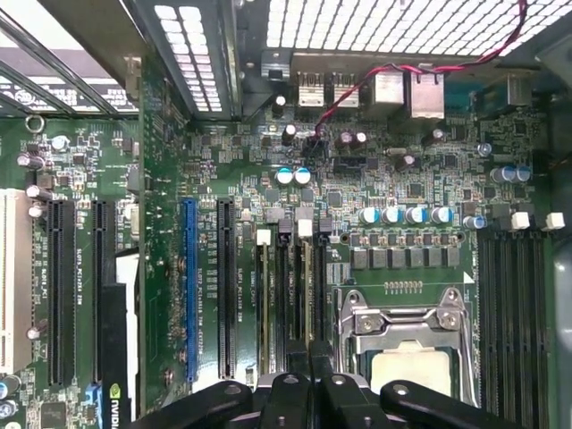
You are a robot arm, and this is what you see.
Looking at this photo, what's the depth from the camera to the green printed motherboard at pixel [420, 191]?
19.6 centimeters.
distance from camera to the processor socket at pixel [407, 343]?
18.8 centimeters.
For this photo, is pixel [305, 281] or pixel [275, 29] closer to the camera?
Pixel [275, 29].
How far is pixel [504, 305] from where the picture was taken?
19.4 centimeters.
